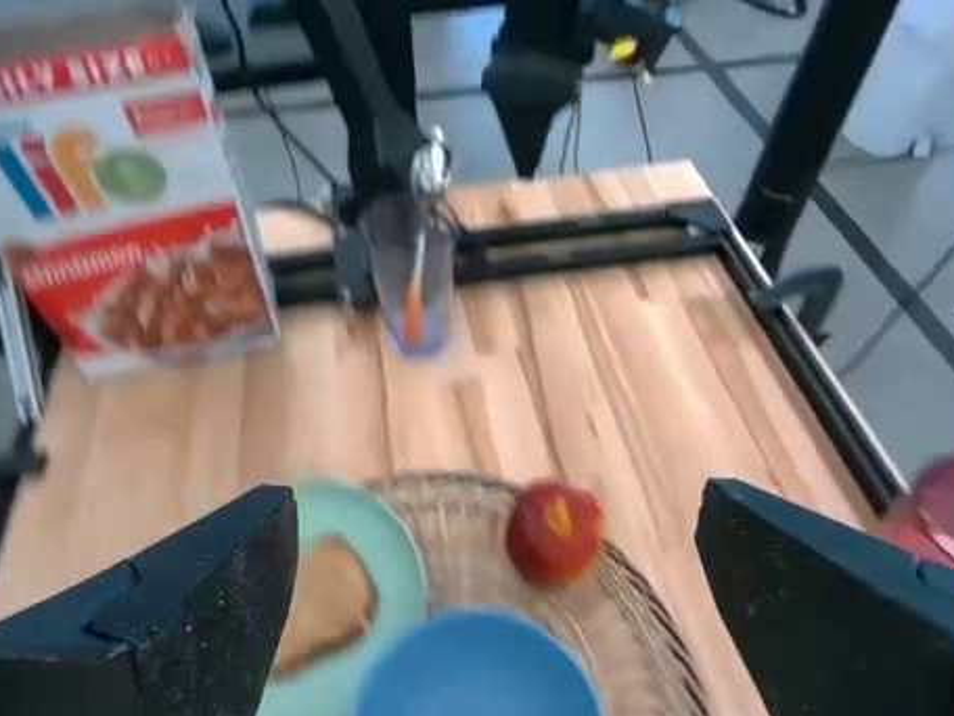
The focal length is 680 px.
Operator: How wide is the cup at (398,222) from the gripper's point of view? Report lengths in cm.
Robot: 7.6 cm.
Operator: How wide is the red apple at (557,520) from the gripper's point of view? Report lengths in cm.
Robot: 6.6 cm.
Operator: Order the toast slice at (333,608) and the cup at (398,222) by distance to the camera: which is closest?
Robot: The toast slice.
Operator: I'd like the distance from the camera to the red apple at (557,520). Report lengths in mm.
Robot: 465 mm.
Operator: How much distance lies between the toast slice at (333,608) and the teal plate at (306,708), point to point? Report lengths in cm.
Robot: 6.9 cm.
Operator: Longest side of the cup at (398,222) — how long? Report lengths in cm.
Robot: 15.7 cm.
